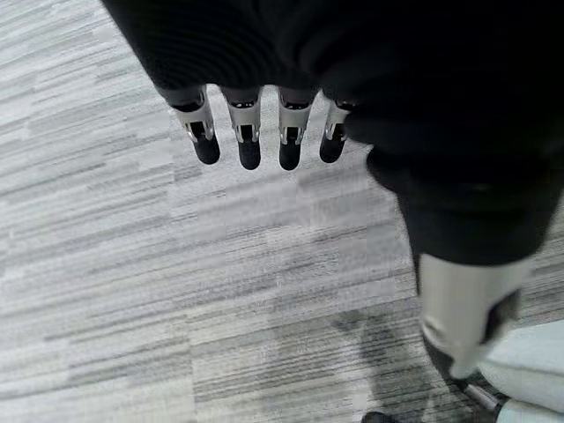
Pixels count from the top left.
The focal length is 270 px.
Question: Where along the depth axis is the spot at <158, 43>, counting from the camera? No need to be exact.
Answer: About 6 centimeters

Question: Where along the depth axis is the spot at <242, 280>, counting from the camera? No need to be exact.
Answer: About 61 centimeters

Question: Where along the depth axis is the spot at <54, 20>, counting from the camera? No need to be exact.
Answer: About 128 centimeters

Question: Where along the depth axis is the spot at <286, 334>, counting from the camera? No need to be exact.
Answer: About 55 centimeters

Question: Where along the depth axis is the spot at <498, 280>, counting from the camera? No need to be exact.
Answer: About 6 centimeters

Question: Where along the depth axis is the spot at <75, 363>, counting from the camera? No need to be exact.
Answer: About 63 centimeters

